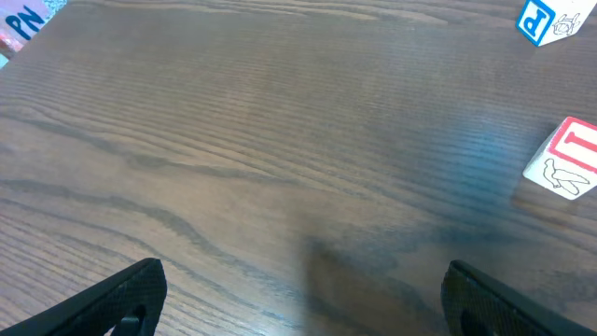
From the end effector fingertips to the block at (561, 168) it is 16 cm.
